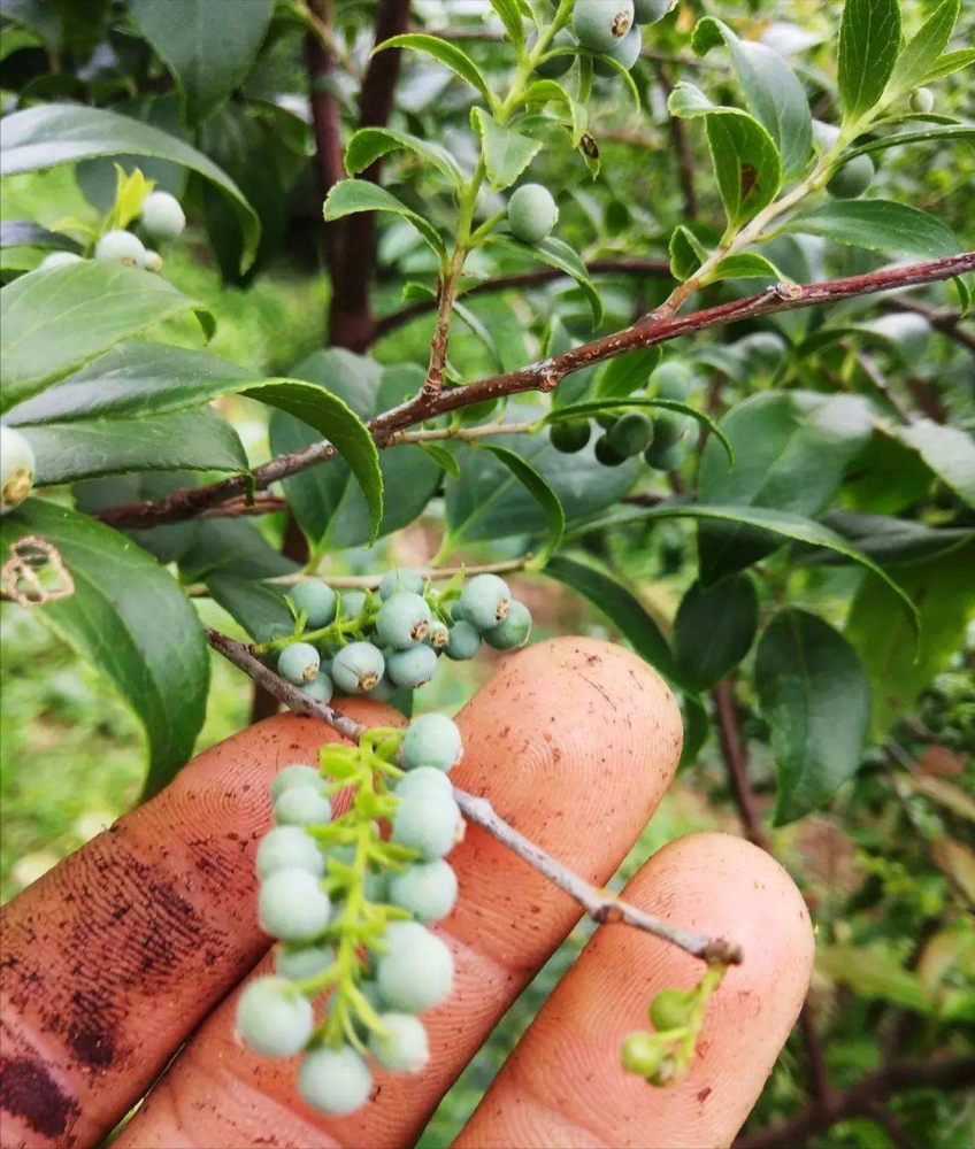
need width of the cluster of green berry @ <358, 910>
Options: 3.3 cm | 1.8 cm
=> 1.8 cm
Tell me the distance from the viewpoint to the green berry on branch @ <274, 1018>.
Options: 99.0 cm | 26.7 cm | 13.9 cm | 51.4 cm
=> 13.9 cm
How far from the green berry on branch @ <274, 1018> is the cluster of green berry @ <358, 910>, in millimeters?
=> 12 mm.
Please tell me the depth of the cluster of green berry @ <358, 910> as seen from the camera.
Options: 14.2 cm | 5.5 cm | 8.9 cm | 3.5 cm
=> 14.2 cm
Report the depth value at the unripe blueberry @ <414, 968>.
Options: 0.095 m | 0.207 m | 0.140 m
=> 0.140 m
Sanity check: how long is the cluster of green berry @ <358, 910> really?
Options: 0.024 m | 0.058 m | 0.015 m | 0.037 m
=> 0.037 m
